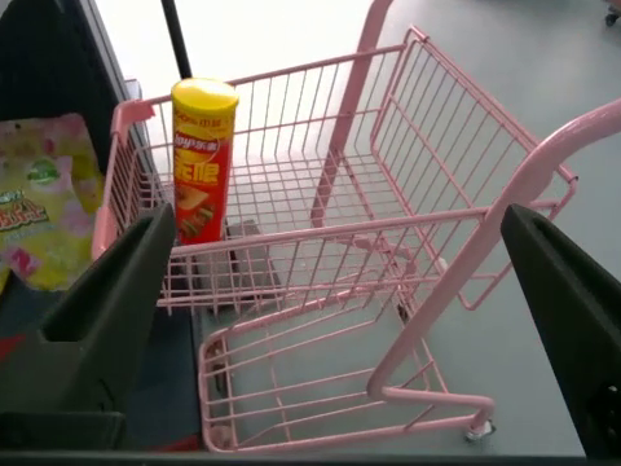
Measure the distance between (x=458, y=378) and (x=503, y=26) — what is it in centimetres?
252.5

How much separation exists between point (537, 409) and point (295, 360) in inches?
23.58

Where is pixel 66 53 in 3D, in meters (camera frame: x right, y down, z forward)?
(-0.317, -0.233, 0.540)

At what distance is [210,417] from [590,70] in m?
2.641

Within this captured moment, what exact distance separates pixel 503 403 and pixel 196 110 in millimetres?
1003

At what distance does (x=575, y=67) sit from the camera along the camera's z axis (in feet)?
7.837

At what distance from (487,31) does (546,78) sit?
599mm

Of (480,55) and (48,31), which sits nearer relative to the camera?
(48,31)

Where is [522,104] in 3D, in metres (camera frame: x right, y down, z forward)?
(1.067, -0.651, 2.149)

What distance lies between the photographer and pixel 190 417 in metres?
0.886

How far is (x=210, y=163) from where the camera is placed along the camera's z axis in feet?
1.535

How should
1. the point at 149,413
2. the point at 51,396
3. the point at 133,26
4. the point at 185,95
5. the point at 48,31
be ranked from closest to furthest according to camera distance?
the point at 51,396, the point at 185,95, the point at 48,31, the point at 149,413, the point at 133,26

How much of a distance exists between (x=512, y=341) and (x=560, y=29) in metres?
2.450

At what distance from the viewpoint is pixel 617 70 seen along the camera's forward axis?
236.9 centimetres

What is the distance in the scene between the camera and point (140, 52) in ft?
7.481

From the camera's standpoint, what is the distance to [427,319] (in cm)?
51.8

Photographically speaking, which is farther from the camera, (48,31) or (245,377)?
(245,377)

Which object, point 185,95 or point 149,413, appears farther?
point 149,413

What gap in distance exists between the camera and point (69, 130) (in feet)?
1.978

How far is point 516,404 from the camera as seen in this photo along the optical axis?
1031 millimetres

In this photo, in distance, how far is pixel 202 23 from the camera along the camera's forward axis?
263.6 centimetres

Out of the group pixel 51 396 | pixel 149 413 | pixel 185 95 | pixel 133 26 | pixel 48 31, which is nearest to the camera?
pixel 51 396

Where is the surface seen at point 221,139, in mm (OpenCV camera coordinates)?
(-95, -100, 451)
